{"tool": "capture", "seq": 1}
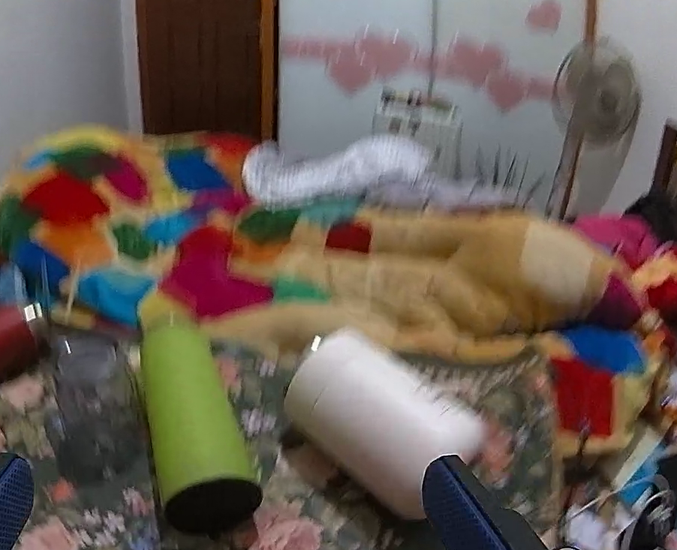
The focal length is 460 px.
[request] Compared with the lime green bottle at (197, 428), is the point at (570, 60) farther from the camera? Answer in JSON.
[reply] {"estimate": true}
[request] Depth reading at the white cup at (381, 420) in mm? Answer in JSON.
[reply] {"estimate_mm": 290}
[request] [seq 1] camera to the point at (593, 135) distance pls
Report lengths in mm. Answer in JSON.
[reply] {"estimate_mm": 1591}
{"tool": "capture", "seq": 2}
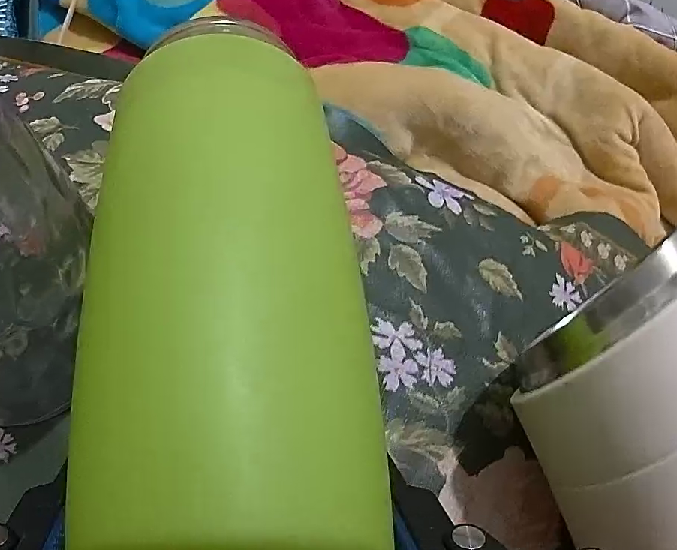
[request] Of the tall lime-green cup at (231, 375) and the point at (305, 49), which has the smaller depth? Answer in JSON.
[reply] {"estimate": "tall lime-green cup at (231, 375)"}
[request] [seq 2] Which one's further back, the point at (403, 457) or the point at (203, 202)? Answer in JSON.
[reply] {"estimate": "point at (403, 457)"}
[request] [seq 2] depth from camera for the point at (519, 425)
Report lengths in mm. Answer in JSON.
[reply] {"estimate_mm": 139}
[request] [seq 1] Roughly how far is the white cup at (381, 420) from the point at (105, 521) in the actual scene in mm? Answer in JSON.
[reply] {"estimate_mm": 207}
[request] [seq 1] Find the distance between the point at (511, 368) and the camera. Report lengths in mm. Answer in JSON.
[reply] {"estimate_mm": 560}
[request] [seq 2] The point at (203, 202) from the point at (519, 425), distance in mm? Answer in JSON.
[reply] {"estimate_mm": 119}
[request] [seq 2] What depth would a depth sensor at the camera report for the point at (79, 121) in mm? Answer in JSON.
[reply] {"estimate_mm": 163}
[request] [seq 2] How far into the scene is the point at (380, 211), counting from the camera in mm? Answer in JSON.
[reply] {"estimate_mm": 166}
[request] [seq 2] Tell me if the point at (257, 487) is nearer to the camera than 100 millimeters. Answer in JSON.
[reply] {"estimate": true}
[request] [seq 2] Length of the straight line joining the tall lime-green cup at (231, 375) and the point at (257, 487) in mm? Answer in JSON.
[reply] {"estimate_mm": 18}
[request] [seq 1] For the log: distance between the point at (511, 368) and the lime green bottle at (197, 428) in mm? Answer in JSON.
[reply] {"estimate_mm": 422}
